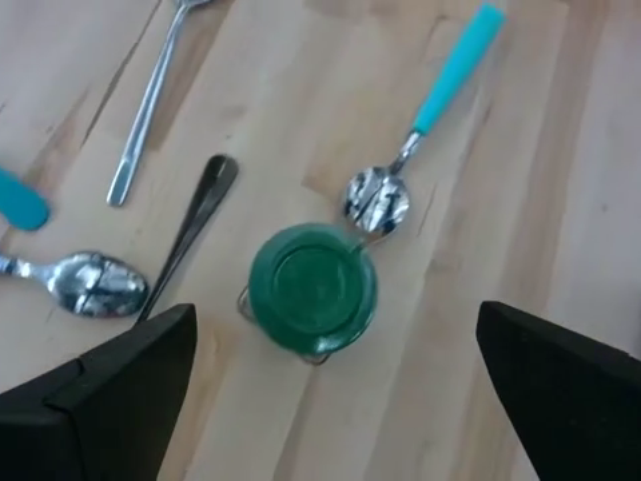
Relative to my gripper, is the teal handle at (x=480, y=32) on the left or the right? right
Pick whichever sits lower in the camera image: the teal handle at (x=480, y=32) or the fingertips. the fingertips
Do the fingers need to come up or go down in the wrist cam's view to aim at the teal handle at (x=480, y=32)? up
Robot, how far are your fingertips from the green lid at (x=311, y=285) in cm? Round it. 3 centimeters
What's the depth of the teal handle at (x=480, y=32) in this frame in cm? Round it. 28 centimeters
